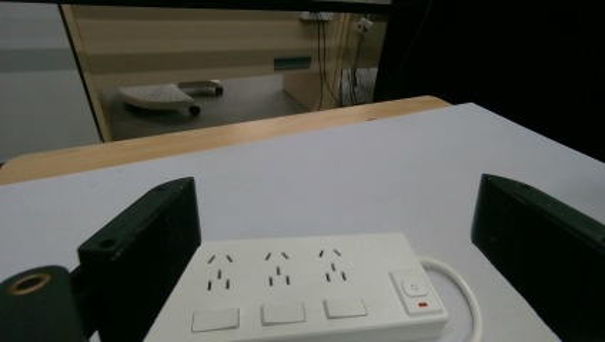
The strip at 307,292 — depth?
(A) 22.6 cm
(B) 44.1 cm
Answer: A
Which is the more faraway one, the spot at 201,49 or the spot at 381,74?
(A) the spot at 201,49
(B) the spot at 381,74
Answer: B
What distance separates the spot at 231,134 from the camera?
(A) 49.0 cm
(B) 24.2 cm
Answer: A
